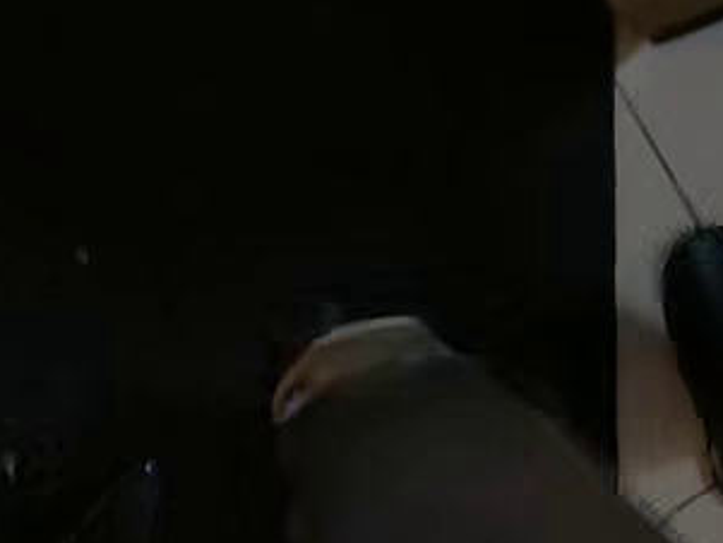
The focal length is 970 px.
[request] How far does point (x=616, y=56) lie from the point of view of this shot? Answer in a sentence.
[reply] Relative to the camera, point (x=616, y=56) sits at a depth of 0.636 meters.
[request] Under 0.3 meters from the camera, point (x=685, y=210)? Yes or no?
[reply] No.
[request] Estimate how far point (x=20, y=311) lies from point (x=716, y=99) in the physical scene. Answer in a sentence.
[reply] Measured point to point, point (x=716, y=99) and point (x=20, y=311) are 0.468 meters apart.
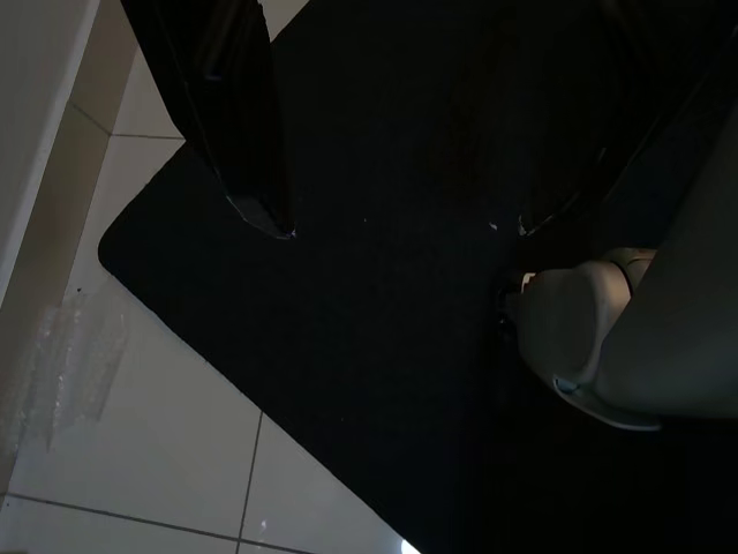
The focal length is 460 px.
[request] How far does point (x=223, y=31) lie from the point of view of this shot? Answer in a sentence.
[reply] Relative to the camera, point (x=223, y=31) sits at a depth of 0.066 meters.
[request] Under 1.4 meters from the camera, point (x=130, y=412)? Yes or no?
[reply] Yes.
[request] Estimate how far point (x=390, y=481) lies from point (x=264, y=296) in the physical scene. Answer in a sentence.
[reply] Measured point to point, point (x=264, y=296) and point (x=390, y=481) are 0.312 meters apart.
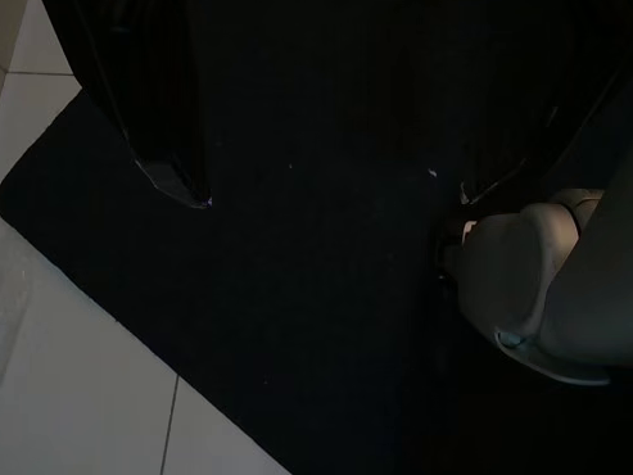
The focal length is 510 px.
[request] How far does point (x=514, y=227) lie from the point of view of this shot? Answer in a sentence.
[reply] Relative to the camera, point (x=514, y=227) sits at a depth of 0.330 meters.
[request] Under 2 meters from the camera, point (x=310, y=226)? Yes or no?
[reply] Yes.
[request] Estimate how far point (x=158, y=180) lies from point (x=25, y=123) in the physical scene. Answer in a sentence.
[reply] Measured point to point, point (x=25, y=123) and point (x=158, y=180) are 0.784 meters apart.
